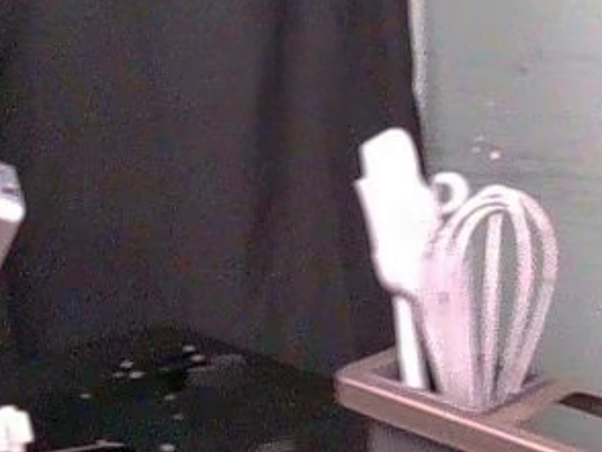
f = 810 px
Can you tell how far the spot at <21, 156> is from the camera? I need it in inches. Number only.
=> 32.1
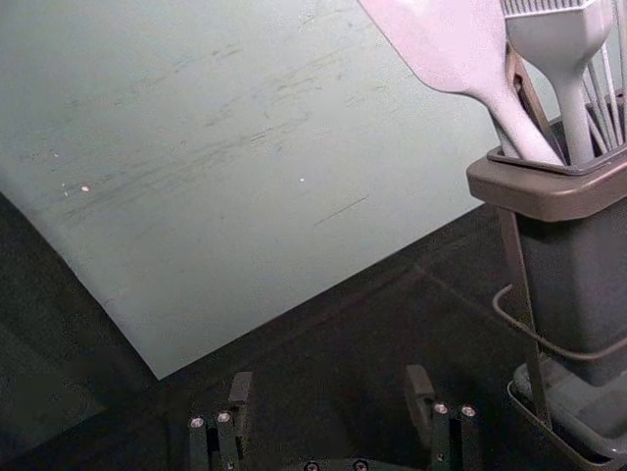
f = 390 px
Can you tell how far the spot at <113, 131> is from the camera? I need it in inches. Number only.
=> 23.0
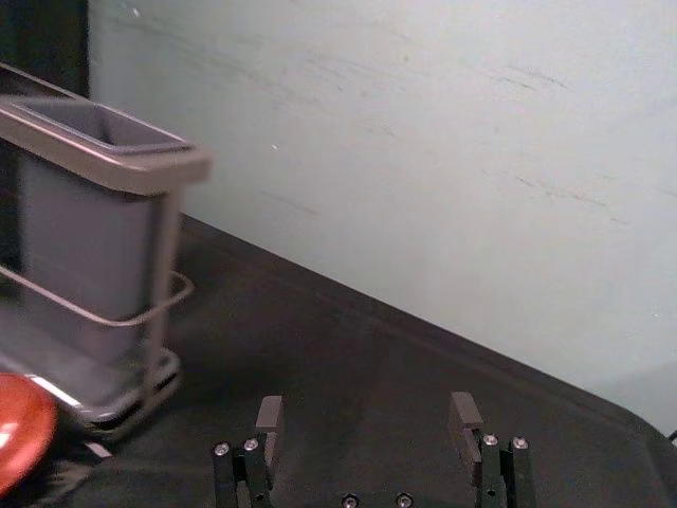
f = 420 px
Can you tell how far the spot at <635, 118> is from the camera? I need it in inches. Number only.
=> 23.1
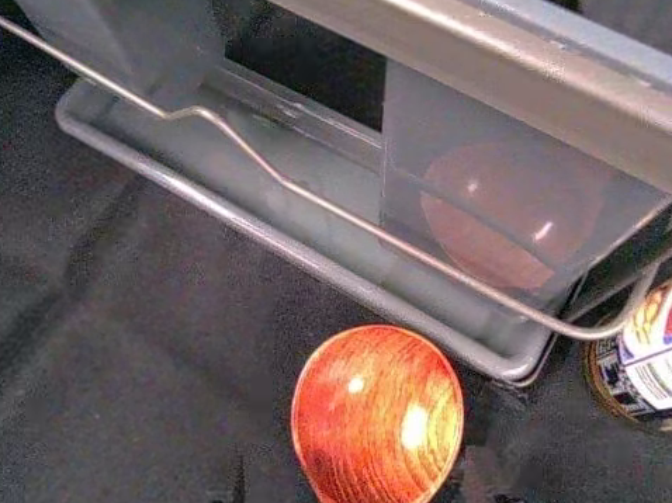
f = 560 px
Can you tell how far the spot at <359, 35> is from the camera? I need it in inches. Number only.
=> 3.6
